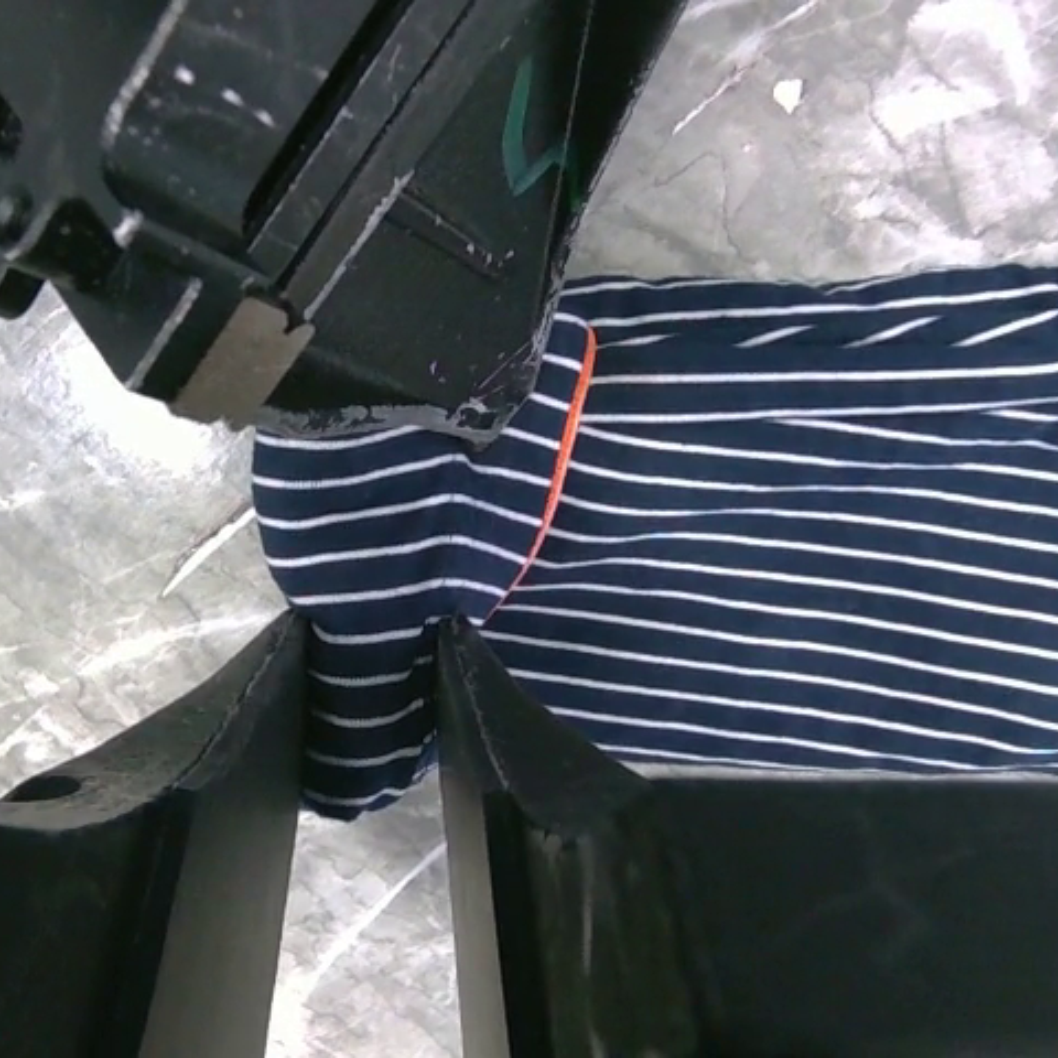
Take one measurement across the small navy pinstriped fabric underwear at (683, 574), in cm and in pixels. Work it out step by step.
Physical span ~ 9.0 cm
Edge pixels: (667, 283), (694, 761)
Apparent span = sqrt((694 - 667)**2 + (761 - 283)**2) = 479 px
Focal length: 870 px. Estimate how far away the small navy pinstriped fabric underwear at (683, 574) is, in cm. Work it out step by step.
Distance = focal length * physical span / apparent span = 870 * 9.0 / 479 = 16.3 cm
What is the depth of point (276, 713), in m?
0.11
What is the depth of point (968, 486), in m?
0.16
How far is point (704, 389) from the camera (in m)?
0.15
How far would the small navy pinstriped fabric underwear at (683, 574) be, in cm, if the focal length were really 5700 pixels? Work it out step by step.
Distance = focal length * physical span / apparent span = 5700 * 9.0 / 479 = 107.1 cm
